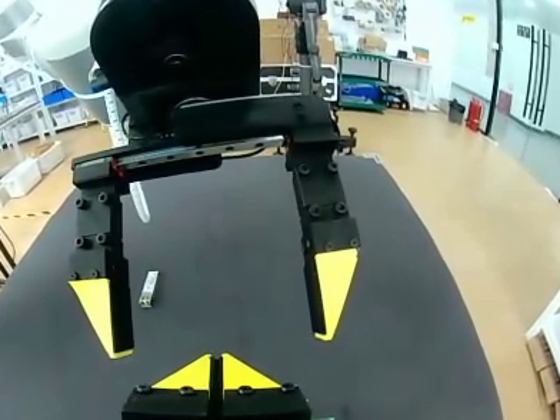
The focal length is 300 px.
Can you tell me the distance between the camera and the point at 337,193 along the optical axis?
13.7 centimetres

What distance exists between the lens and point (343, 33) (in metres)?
3.58

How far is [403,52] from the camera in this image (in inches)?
148.41

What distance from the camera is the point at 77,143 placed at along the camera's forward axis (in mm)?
3171

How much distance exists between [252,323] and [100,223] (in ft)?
0.74

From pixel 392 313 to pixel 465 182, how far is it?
7.930ft

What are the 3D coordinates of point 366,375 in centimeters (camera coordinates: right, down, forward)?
(9.2, 15.7, 25.7)

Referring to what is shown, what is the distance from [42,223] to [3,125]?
1438mm

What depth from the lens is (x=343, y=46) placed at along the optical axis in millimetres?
3680

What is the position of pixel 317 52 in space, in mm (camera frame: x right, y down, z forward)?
(330, -1208, 2077)

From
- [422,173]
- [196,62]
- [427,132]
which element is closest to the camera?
[196,62]

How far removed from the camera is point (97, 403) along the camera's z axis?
0.21 meters

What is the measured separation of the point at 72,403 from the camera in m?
0.20

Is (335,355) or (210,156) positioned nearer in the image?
(210,156)

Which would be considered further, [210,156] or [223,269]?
[223,269]

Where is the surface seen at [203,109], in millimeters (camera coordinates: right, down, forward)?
(-35, -49, 137)

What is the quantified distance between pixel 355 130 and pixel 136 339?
7.996 feet

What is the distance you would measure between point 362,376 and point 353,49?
14.213 feet

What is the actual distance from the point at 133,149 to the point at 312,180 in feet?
0.29

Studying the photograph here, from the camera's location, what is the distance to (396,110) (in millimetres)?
3729

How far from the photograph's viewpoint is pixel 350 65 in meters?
3.60

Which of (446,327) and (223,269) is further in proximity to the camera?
(223,269)

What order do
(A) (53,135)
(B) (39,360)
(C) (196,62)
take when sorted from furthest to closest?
(A) (53,135) > (B) (39,360) > (C) (196,62)
